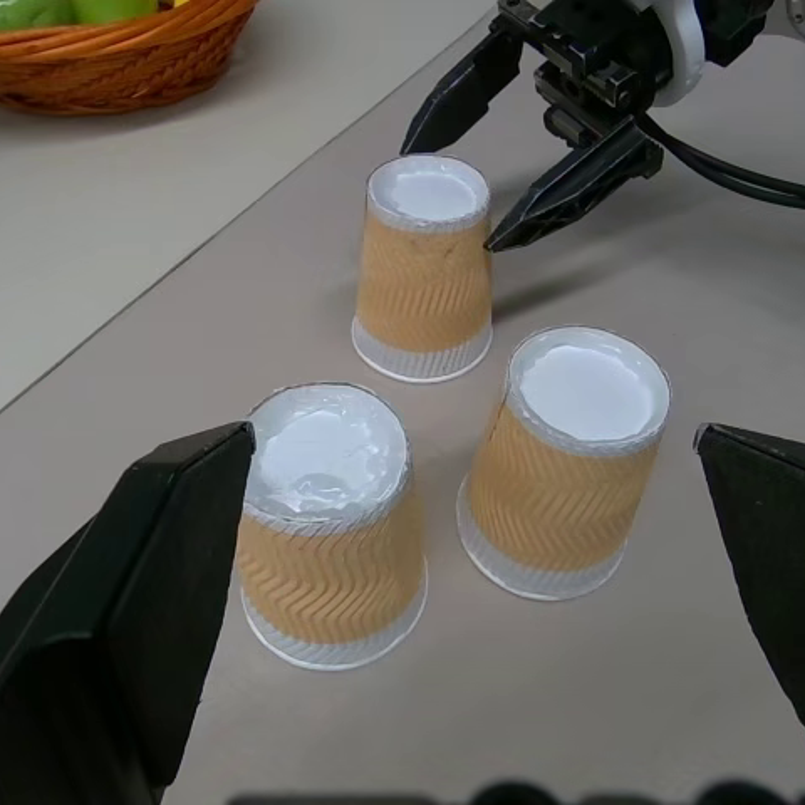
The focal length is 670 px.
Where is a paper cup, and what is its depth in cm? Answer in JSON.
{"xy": [549, 495], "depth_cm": 21.3}
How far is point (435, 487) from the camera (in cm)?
27.4
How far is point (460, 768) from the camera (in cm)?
20.9
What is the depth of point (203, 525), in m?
0.080
